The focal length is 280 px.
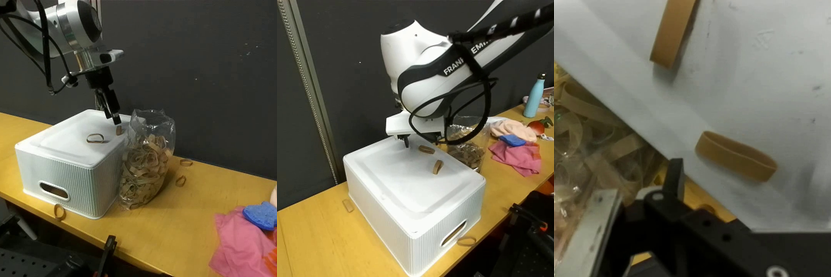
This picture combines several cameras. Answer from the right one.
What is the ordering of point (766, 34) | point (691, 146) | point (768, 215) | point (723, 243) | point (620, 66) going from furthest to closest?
point (768, 215), point (691, 146), point (620, 66), point (766, 34), point (723, 243)

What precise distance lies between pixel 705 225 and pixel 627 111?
4.76 inches

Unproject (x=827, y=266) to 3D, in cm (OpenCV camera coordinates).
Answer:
(3.8, 3.6, 7.6)

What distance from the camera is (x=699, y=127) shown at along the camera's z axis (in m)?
0.191

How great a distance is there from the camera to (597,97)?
190 mm

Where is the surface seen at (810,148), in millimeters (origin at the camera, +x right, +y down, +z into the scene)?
(80, 6, 187)

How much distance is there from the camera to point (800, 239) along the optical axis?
0.088m

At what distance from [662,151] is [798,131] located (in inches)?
3.76

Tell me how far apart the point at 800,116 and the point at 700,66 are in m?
0.070

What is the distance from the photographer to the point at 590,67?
7.03 inches

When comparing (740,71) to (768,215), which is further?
(768,215)

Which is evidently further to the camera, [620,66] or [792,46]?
[620,66]

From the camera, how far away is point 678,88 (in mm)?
178

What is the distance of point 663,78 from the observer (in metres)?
0.176

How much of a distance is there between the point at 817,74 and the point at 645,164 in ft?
0.485

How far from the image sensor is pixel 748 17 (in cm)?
15.0

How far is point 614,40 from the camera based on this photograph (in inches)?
6.64

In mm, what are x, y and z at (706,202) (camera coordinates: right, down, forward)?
(22, 104, 455)

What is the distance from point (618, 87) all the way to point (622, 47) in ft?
0.086

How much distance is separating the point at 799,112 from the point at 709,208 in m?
0.313

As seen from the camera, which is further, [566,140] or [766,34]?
[566,140]

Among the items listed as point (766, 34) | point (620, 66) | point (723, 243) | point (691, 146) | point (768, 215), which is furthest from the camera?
point (768, 215)

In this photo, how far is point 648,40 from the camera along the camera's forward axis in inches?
6.53
